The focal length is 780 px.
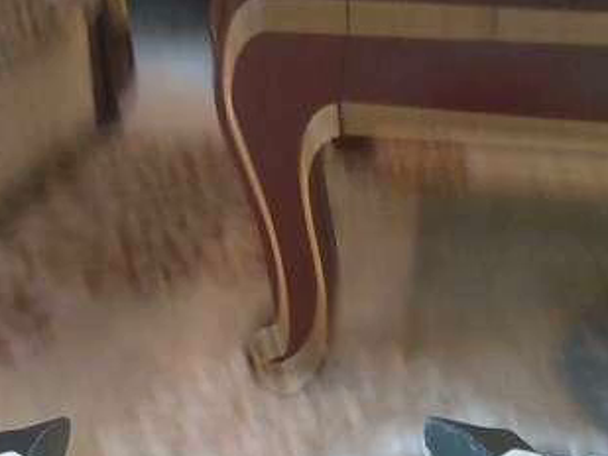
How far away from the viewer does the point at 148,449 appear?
0.733 metres

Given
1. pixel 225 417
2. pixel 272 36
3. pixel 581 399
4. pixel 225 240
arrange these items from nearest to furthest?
pixel 272 36 → pixel 225 417 → pixel 581 399 → pixel 225 240

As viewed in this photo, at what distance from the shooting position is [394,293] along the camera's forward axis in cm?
102.0

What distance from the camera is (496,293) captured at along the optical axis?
103.4 cm

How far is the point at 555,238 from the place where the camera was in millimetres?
1175

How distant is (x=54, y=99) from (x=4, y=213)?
0.808ft

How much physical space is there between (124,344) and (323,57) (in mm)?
412

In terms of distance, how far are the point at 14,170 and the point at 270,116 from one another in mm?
634

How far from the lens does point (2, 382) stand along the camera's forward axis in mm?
801

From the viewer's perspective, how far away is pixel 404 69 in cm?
67.0

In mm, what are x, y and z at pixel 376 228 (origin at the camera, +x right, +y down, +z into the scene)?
(105, 2, 1179)

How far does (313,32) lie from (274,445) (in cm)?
38.9

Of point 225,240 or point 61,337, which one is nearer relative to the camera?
point 61,337

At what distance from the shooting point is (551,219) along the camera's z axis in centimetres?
123.2

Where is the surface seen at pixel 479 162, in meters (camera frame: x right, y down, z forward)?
(0.300, -0.113, 1.402)

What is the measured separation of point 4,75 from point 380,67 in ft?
2.158

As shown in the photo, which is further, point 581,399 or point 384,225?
point 384,225

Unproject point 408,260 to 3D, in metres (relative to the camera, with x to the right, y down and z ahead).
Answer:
(0.141, 0.046, 1.100)

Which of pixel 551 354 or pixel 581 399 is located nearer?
pixel 581 399

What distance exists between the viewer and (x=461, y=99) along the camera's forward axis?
670 mm

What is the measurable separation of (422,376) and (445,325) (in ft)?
0.364

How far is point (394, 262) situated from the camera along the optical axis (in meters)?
1.092

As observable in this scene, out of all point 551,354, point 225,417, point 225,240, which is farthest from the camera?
point 225,240
